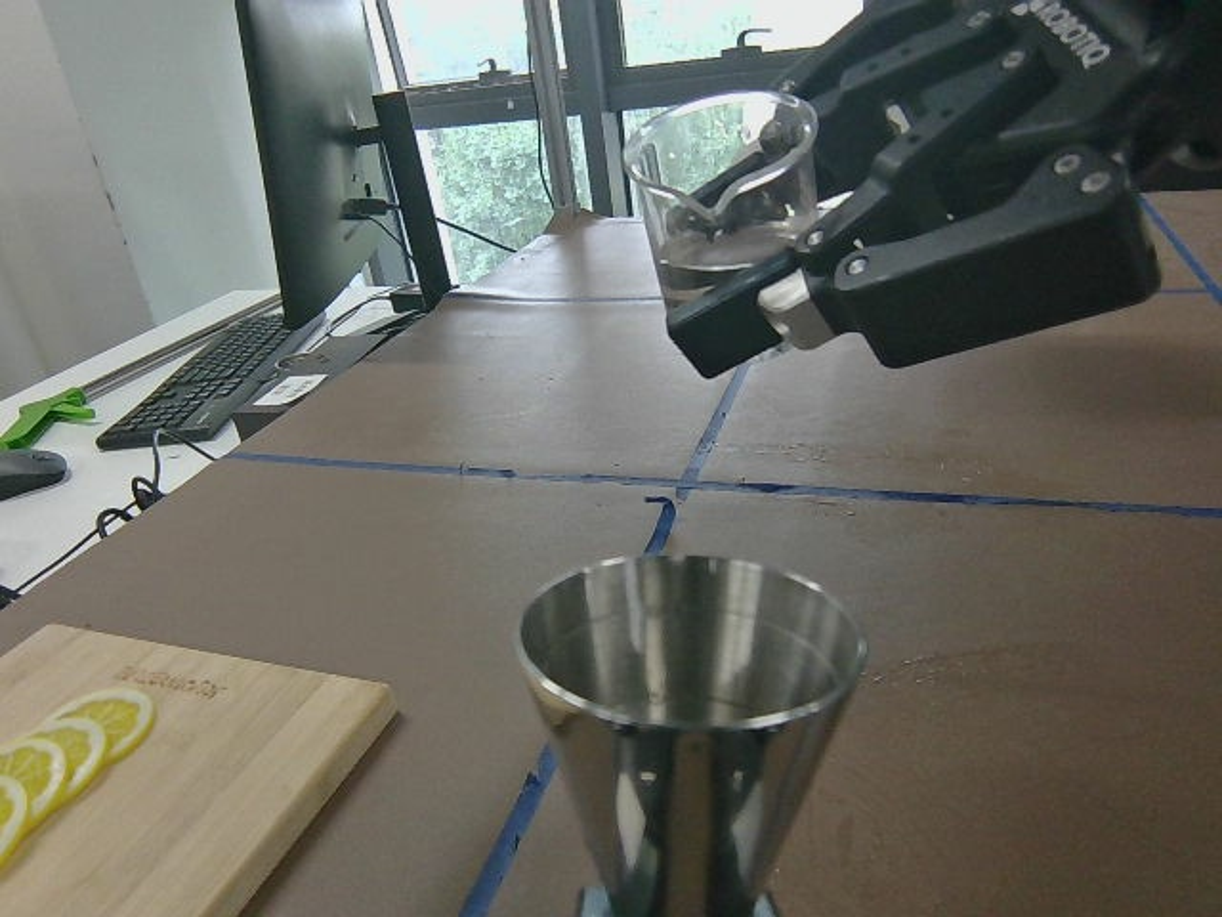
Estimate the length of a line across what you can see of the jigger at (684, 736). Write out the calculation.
Real span ≈ 5.5 cm
Edge pixels: (552, 736), (829, 736)
Span in pixels = 829 - 552 = 277 px
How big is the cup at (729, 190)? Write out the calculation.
Real span ≈ 4.5 cm
Edge pixels: (643, 216), (813, 165)
Span in pixels = √((813 - 643)² + (216 - 165)²) = 177 px
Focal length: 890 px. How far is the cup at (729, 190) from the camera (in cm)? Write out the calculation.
Distance = focal length · real span / span in pixels = 890 · 4.5 / 177 = 22.6 cm
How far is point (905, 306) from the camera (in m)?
0.197
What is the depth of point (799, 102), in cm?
22.6
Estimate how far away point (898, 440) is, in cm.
62.8
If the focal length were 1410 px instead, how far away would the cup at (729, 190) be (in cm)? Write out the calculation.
Distance = focal length · real span / span in pixels = 1410 · 4.5 / 177 = 35.8 cm
